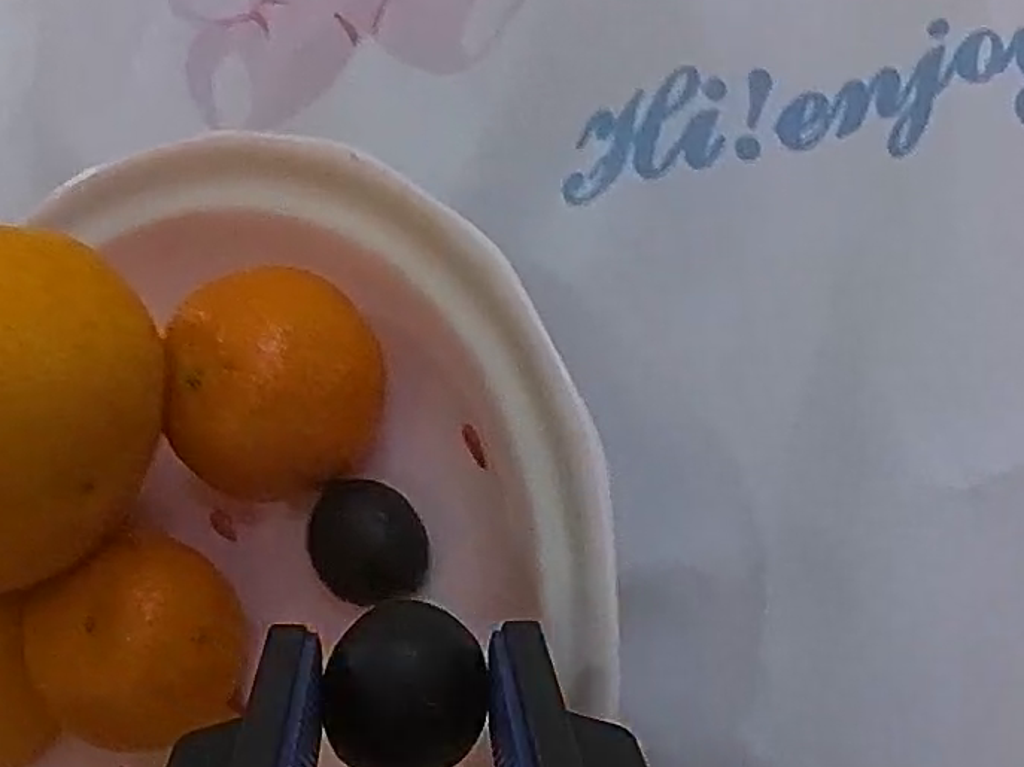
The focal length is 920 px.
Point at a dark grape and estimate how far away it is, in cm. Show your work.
Position in the image: (367, 536)
Opposite edges: (306, 544), (430, 544)
Size in the image = 430 - 306 = 124 px
Real size ~ 2.3 cm
Depth = focal length * real size / size in the image = 920 * 2.3 / 124 = 17.1 cm
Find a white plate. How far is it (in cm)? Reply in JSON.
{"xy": [546, 384], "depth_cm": 14.0}
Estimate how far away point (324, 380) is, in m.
0.157
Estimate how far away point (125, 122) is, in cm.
21.9
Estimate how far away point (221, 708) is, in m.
0.166
